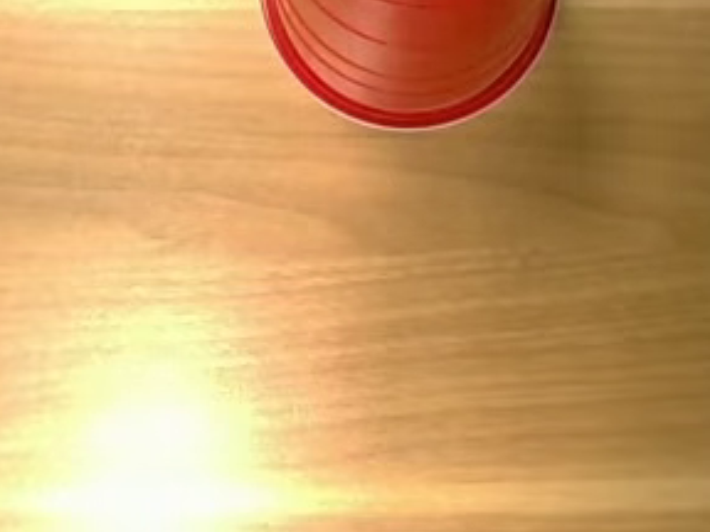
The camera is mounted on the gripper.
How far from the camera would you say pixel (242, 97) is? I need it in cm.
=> Roughly 31.1 centimetres.
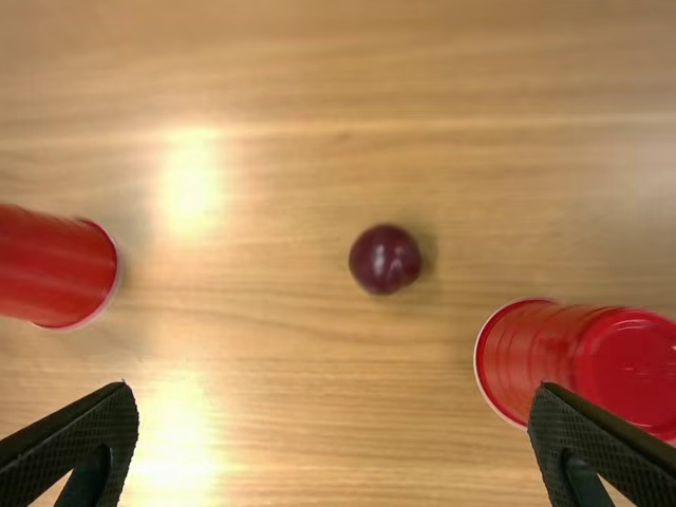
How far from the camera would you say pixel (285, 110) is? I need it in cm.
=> Roughly 35.5 centimetres.
